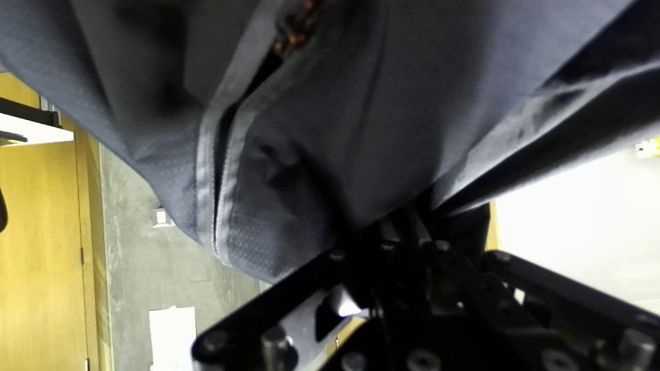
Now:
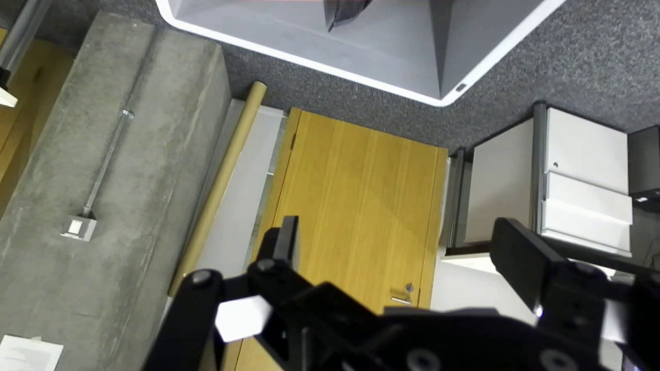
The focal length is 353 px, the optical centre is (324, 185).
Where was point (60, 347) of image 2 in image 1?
[192, 308]
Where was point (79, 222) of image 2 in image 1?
[162, 213]
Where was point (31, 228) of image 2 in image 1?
[129, 228]
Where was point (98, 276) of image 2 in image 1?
[195, 250]
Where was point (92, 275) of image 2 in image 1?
[191, 250]
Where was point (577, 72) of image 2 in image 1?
out of view
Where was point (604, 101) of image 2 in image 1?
out of view
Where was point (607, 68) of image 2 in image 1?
out of view
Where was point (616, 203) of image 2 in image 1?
out of view
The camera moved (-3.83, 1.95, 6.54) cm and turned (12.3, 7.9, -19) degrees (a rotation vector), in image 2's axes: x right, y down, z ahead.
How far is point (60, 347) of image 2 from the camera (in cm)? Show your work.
Match in image 1: (192, 308)
Lens distortion: small
Corrected for the turn = (192, 308) rotated by (-12.3, -7.9, 19) degrees = (64, 343)
Parallax in x = 64 - 60 = 4 px, too small to triangulate
Estimated depth: about 135.2 cm
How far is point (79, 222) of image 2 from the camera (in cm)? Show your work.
Match in image 1: (162, 213)
Lens distortion: small
Corrected for the turn = (162, 213) rotated by (-12.3, -7.9, 19) degrees = (81, 226)
Parallax in y = 226 - 222 = 4 px, too small to triangulate
Estimated depth: about 141.1 cm
